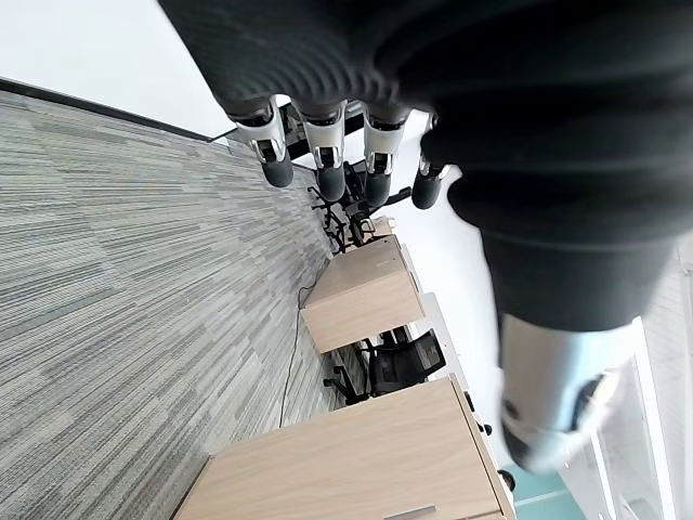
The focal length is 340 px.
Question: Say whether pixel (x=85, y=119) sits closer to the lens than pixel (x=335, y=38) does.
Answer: No

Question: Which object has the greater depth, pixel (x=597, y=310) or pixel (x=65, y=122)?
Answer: Pixel (x=65, y=122)

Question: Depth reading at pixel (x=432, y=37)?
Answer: Approx. 5.1 cm

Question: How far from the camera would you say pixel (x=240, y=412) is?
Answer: Approx. 138.5 cm

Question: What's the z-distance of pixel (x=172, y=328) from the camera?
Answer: Approx. 119.2 cm

